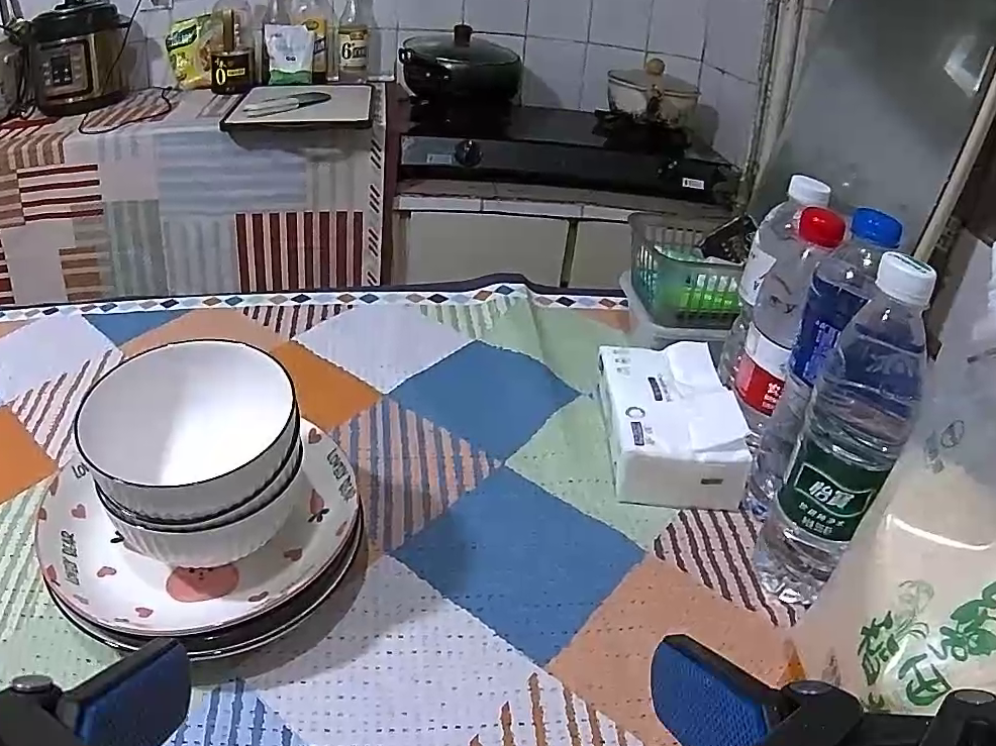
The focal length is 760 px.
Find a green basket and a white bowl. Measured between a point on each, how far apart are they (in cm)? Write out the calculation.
Green basket: at (684, 288), depth ≈ 58.3 cm
White bowl: at (185, 429), depth ≈ 37.5 cm
Offset across the image ≈ 36.2 cm
Depth offset = 58.3 − 37.5 = 20.8 cm
Total distance = √(offset across the image² + depth offset²) = √(36.2² + 20.8²) = 41.8 cm
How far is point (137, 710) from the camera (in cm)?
11.0
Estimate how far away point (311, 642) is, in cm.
41.1
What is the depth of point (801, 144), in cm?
96.3
